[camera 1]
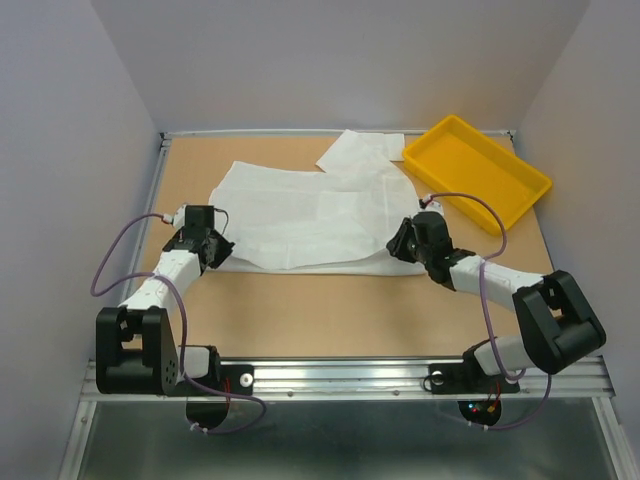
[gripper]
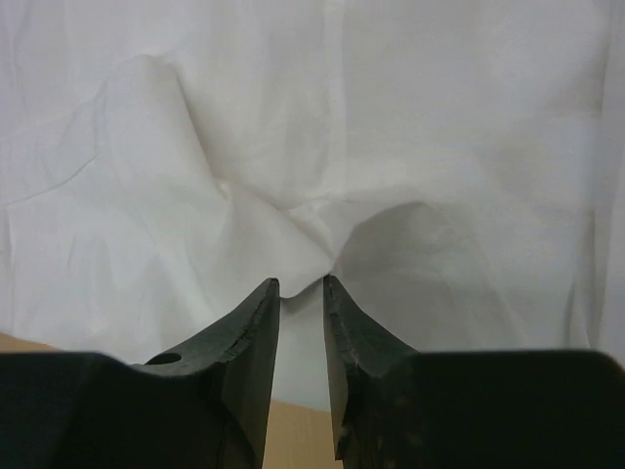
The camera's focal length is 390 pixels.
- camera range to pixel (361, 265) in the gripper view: 0.18 meters.
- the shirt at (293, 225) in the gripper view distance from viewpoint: 0.19 meters.
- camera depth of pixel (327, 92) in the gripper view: 0.18 meters.
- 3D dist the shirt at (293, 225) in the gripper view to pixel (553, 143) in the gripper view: 0.11 meters.
